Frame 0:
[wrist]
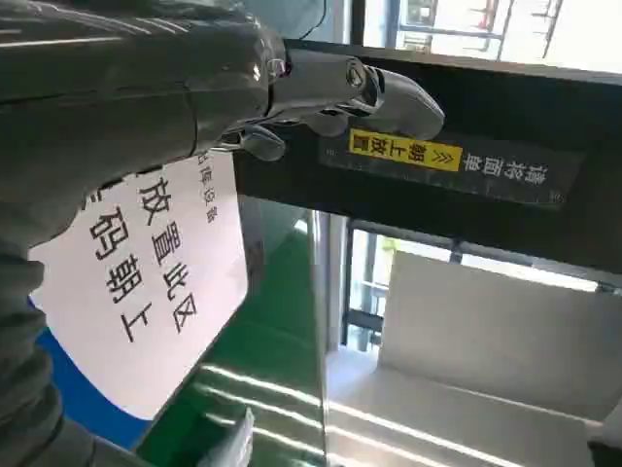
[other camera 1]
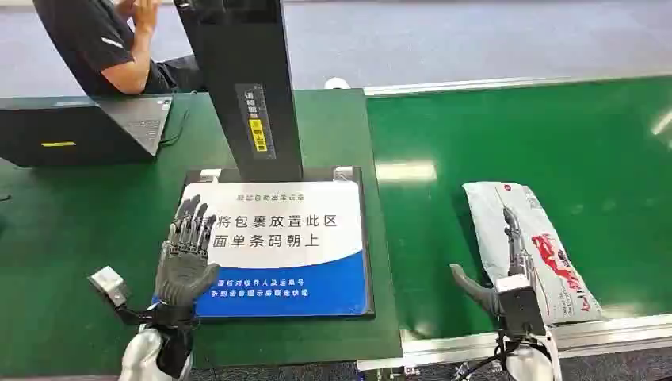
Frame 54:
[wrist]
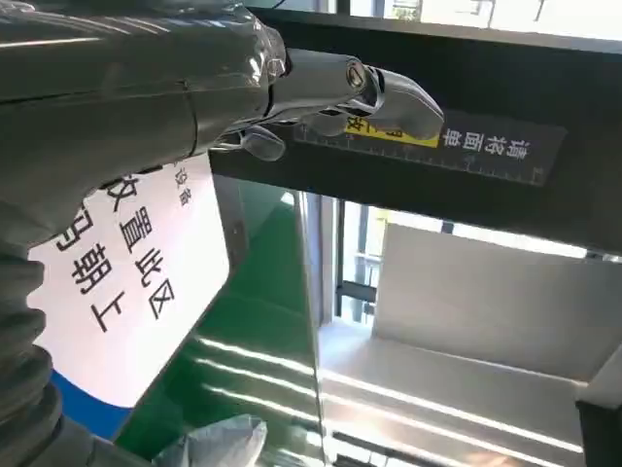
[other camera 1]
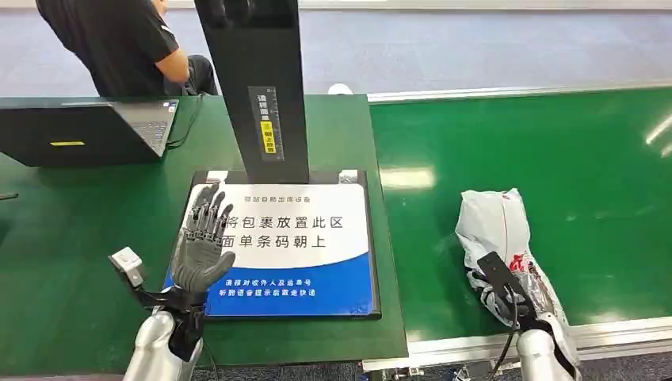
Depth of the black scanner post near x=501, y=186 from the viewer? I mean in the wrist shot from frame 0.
29.6 cm
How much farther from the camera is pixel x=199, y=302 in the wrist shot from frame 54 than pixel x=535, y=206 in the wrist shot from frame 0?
12.9 cm
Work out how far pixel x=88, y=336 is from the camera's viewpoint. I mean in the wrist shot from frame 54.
28.4 cm
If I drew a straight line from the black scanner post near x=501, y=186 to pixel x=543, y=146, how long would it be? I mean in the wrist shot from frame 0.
3.9 cm
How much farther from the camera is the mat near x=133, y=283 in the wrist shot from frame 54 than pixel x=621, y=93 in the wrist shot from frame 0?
7.7 cm
